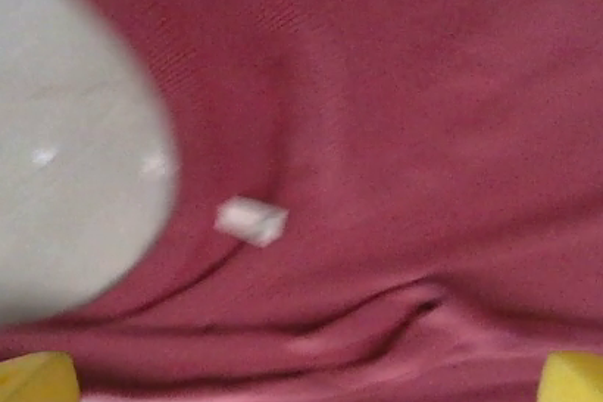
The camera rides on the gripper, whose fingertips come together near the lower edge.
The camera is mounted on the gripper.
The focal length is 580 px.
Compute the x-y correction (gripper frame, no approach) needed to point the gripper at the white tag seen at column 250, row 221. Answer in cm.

Move 1.9cm left and 3.5cm down.

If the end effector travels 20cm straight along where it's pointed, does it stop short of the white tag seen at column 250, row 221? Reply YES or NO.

NO

